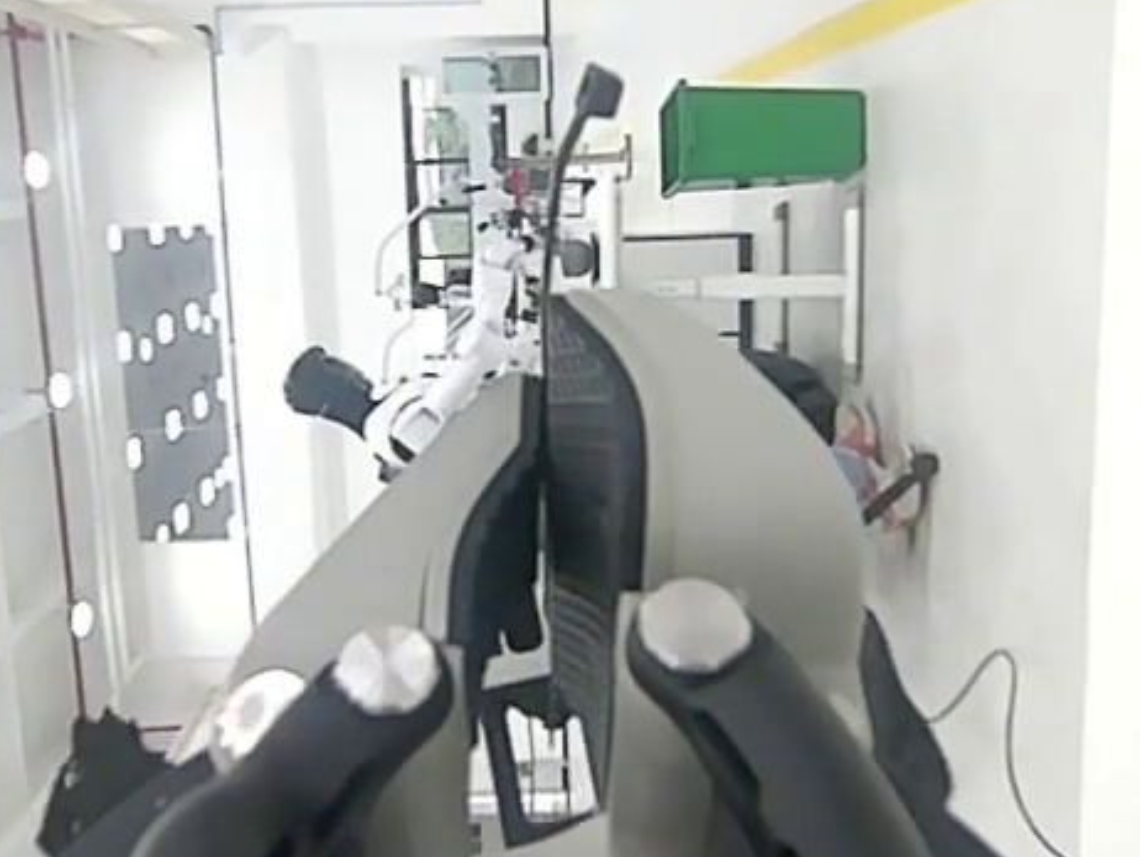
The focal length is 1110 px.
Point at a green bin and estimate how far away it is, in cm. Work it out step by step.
Position in the image: (721, 134)
Opposite edges: (660, 139), (864, 139)
Size in pixels = 864 − 660 = 204 px
Physical size ≈ 48.0 cm
Depth = focal length × physical size / size in pixels = 1110 × 48.0 / 204 = 261.2 cm
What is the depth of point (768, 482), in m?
0.100
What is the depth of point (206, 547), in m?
7.111
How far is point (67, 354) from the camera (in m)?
6.873
